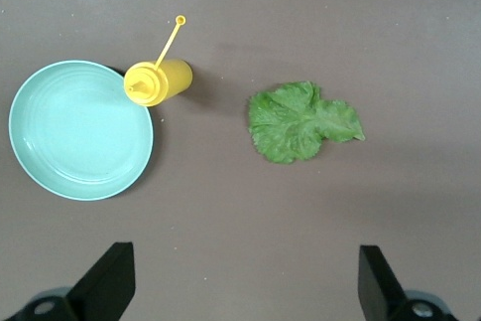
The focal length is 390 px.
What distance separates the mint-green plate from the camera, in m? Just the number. 0.550
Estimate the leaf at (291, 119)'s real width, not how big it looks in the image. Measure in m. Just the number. 0.145
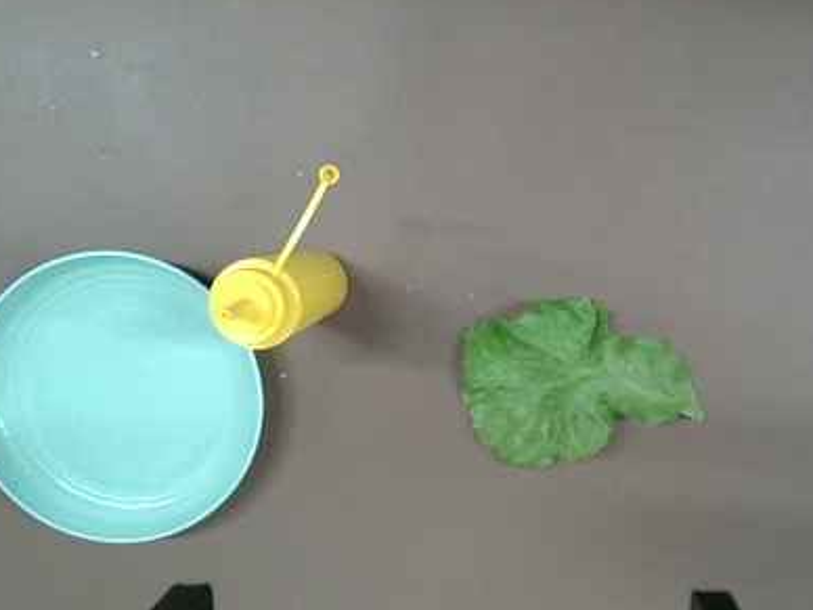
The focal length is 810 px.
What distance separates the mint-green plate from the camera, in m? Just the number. 0.557
